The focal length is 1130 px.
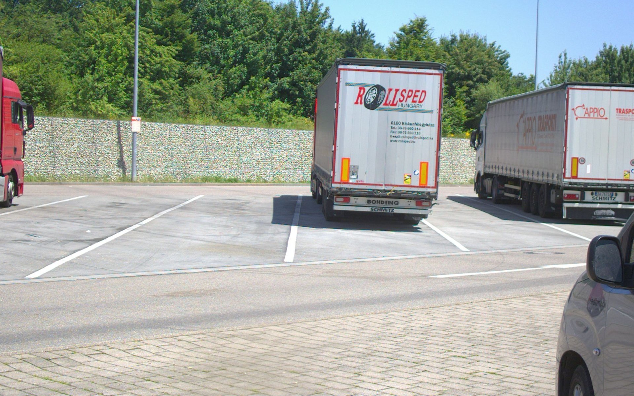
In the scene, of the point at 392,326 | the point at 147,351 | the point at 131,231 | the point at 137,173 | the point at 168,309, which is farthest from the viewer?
the point at 137,173

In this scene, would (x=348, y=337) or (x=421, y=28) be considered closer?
(x=348, y=337)

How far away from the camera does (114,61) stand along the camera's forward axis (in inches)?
1986

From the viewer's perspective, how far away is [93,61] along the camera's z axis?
51.8m

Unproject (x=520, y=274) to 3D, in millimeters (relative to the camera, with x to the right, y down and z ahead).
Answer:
(3126, 1213, 17161)

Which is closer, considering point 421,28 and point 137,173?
point 137,173

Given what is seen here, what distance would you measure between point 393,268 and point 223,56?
129ft

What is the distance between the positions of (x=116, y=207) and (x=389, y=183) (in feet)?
27.6

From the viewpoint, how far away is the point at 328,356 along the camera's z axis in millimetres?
8527

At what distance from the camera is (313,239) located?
2352 cm

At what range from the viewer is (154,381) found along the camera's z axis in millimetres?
7490

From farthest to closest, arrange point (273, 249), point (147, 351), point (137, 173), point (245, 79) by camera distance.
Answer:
point (245, 79)
point (137, 173)
point (273, 249)
point (147, 351)

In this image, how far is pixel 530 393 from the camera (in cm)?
741

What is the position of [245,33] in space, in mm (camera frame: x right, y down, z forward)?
(-3531, -8080, 57369)

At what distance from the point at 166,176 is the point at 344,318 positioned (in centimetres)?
3962

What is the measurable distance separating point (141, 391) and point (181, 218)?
20.9 meters

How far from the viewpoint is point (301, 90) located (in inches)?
2318

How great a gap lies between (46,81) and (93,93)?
2517 mm

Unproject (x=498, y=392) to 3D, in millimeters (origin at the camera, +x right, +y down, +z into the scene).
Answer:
(1209, 1298, 7449)

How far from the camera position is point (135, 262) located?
1801cm

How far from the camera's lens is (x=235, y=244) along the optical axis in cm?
2171

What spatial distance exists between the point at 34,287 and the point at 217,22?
4372cm

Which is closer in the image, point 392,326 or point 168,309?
point 392,326
